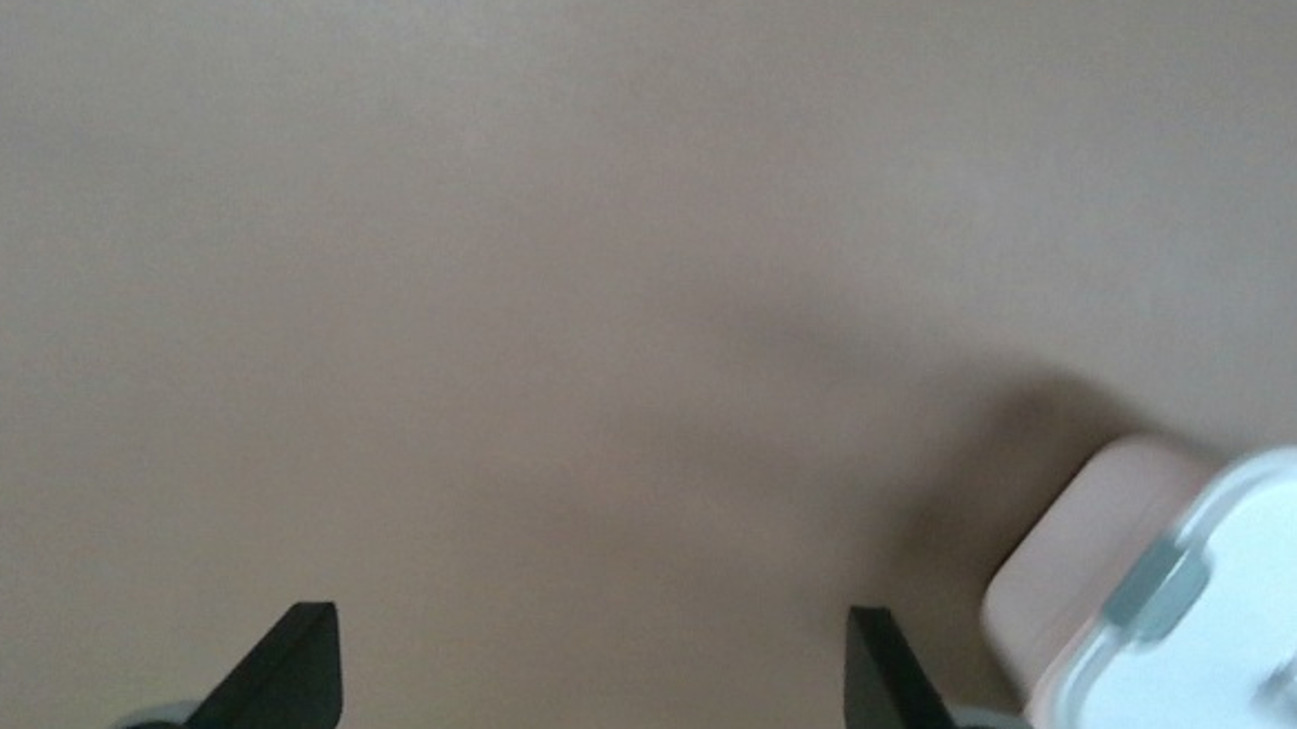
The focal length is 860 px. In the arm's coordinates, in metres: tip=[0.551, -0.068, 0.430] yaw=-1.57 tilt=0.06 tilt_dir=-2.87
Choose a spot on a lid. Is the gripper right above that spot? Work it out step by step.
Lid: at (1211, 661)
Spot straight below the gripper: (623, 330)
Offset right in the image ~ 0.317 m
Offset up in the image ~ -0.162 m
Image right, in the arm's axes = (cos(yaw), sin(yaw)) = (cos(-1.57), sin(-1.57)) = (0.001, -1.000)
Image up, in the arm's axes = (-sin(yaw), cos(yaw)) = (1.000, 0.001)
Move = offset right * image right + offset up * image up = 0.317 * (0.001, -1.000) + (-0.162) * (1.000, 0.001) = (-0.162, -0.317) m
Target = tip + move = (0.551, -0.068) + (-0.162, -0.317) = (0.389, -0.385) m
Distance to move = sqrt((-0.162)**2 + (-0.317)**2) = 0.356 m
Lined up (within 0.02 m)? 0.356 >= 0.02, so no
